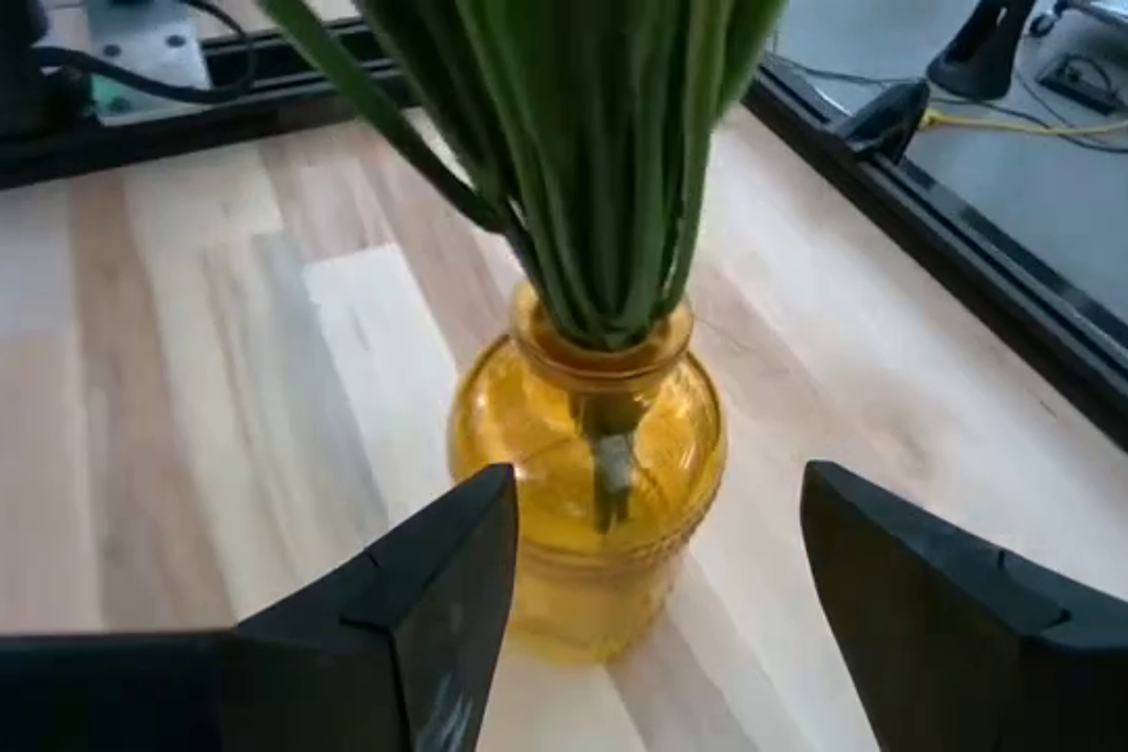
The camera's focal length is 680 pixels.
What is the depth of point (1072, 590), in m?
0.07
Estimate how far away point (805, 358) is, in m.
0.29
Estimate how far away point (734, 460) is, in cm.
25.9
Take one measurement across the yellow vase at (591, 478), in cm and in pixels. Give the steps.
Real size ≈ 6.1 cm
Endpoints: (449, 460), (714, 494)
Apparent size = √((714 − 449)² + (494 − 460)²) = 267 px
